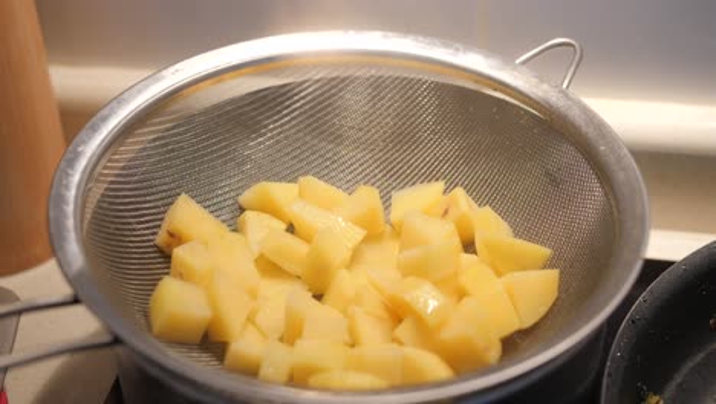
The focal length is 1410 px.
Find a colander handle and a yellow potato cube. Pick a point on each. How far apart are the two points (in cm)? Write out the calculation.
Colander handle: at (553, 46), depth ≈ 57.0 cm
Yellow potato cube: at (346, 381), depth ≈ 49.2 cm
Offset across the image ≈ 15.0 cm
Depth offset = 57.0 - 49.2 = 7.8 cm
Total distance = √(offset across the image² + depth offset²) = √(15.0² + 7.8²) = 16.9 cm
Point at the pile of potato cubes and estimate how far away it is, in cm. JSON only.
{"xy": [348, 283], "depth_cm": 54.8}
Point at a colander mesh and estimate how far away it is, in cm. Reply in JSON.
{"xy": [346, 156], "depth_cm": 61.7}
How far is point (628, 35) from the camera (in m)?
0.652
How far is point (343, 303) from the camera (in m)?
0.546
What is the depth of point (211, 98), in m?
0.593
